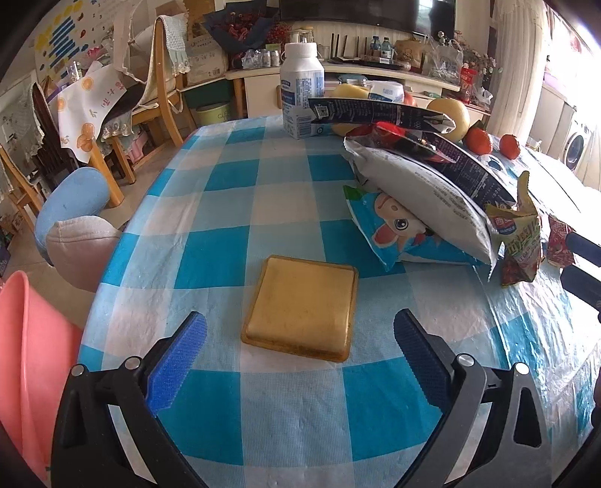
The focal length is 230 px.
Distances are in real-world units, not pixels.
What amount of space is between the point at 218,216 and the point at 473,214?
0.198 metres

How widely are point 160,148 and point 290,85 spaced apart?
160.5 cm

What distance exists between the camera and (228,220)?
189 mm

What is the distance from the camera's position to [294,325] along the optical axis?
0.399 feet

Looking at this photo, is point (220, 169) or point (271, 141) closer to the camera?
point (220, 169)

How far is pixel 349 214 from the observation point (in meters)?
0.190

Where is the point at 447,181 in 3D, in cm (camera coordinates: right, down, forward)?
(10.4, -4.8, 13.7)

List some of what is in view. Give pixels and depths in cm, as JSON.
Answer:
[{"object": "blue-and-white checked tabletop", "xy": [210, 195], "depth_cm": 21.3}, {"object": "white printed pouch", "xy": [425, 188], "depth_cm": 13.0}]

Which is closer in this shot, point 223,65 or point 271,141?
point 271,141

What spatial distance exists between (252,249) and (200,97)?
4.624 ft

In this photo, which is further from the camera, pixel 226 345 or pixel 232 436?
pixel 226 345

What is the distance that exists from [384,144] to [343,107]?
6.3 cm

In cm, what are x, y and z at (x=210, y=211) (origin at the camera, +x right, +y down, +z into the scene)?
(-8.4, -3.3, 19.8)

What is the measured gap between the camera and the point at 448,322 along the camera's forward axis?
4.90 inches

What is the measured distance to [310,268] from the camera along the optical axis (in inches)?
5.65

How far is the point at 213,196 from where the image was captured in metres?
0.212

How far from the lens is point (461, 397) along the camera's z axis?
0.148ft

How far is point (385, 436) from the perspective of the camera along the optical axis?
85 millimetres
